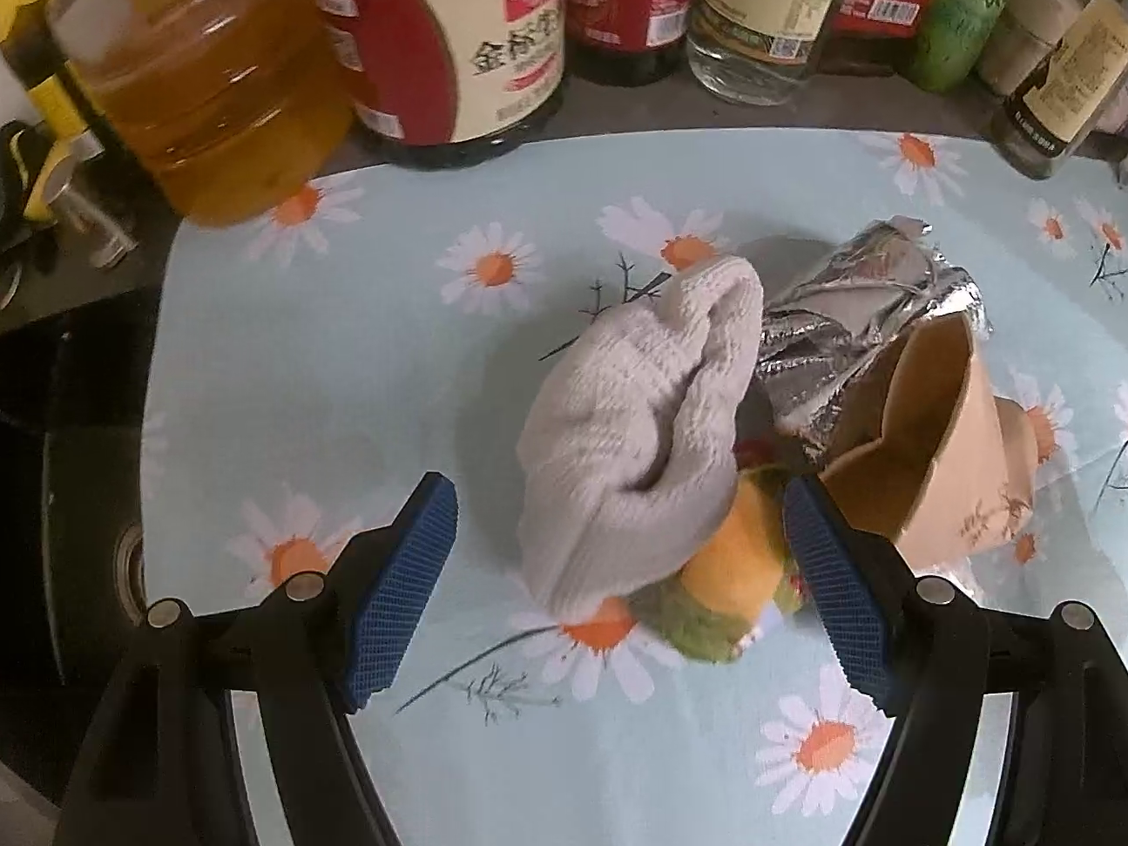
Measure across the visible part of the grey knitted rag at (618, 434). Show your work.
Physical size ≈ 5.0 cm
Edges: (525, 420), (734, 453)
Size in the image = √((734 - 525)² + (453 - 420)²) = 212 px
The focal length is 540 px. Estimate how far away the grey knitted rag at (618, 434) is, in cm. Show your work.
Distance from the camera = focal length · physical size / size in the image = 540 · 5.0 / 212 = 12.7 cm
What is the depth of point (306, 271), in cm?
19.4
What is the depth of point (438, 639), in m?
0.15
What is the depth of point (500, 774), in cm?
13.4
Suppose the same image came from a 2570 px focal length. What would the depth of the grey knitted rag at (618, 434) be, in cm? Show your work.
Distance from the camera = focal length · physical size / size in the image = 2570 · 5.0 / 212 = 60.6 cm
